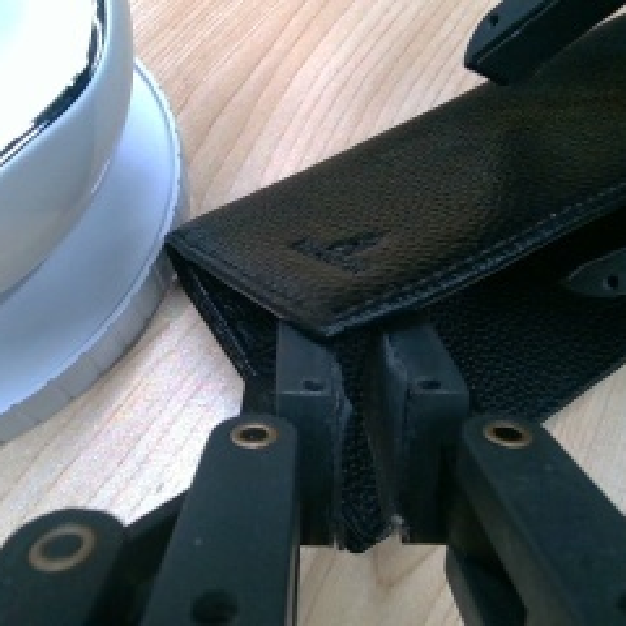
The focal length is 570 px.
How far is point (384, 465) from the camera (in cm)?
8.5
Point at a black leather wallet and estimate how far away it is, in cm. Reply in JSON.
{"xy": [436, 228], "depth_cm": 10.3}
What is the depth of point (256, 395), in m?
0.097
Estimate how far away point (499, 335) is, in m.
0.157
